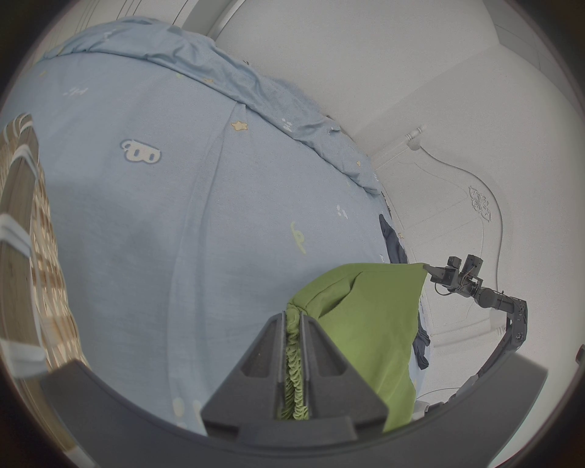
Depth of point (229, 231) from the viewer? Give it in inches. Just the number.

6.4

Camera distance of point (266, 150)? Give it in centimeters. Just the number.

28.1

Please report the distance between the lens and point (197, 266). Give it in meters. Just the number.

0.126

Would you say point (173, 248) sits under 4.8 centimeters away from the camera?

No

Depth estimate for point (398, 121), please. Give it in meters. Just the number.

1.054

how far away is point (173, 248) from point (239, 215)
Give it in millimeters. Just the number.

82

